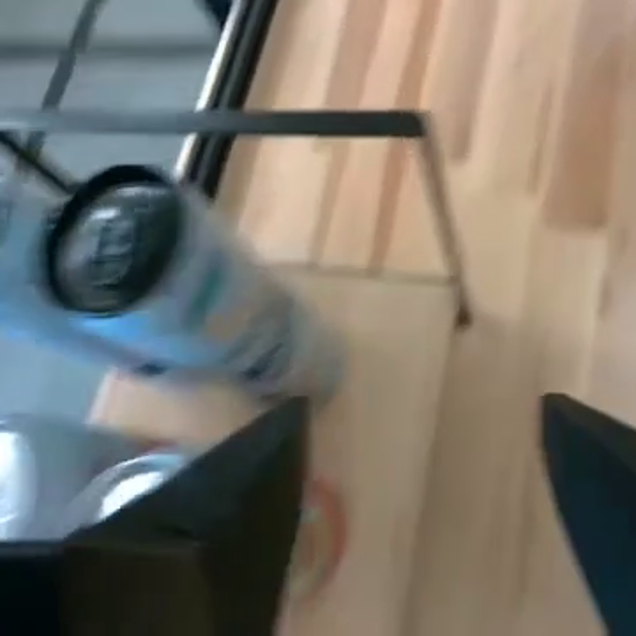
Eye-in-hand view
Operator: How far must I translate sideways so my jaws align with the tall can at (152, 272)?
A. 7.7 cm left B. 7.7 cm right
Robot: A
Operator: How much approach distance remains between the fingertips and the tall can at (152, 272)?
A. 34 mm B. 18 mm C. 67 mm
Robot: C
